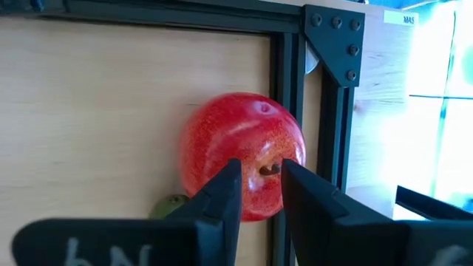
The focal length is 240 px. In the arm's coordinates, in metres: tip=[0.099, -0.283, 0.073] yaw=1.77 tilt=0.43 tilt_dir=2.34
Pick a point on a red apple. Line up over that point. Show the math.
Red apple: pixel (244, 151)
Spot straight below the gripper: (243, 164)
Offset right in the image ≈ 0.000 m
Offset up in the image ≈ 0.007 m
Image right, in the arm's axes = (cos(yaw), sin(yaw)) = (cos(1.77), sin(1.77)) = (-0.198, 0.980)
Image up, in the arm's axes = (-sin(yaw), cos(yaw)) = (-0.980, -0.198)
Move = offset right * image right + offset up * image up = 0.000 * (-0.198, 0.980) + 0.007 * (-0.980, -0.198) = (-0.007, -0.001) m
New position = tip + move = (0.099, -0.283) + (-0.007, -0.001) = (0.092, -0.284) m
Length of the move = sqrt((-0.007)^2 + (-0.001)^2) = 0.007 m
Lined up already (within 0.02 m)? 0.007 < 0.02, so yes
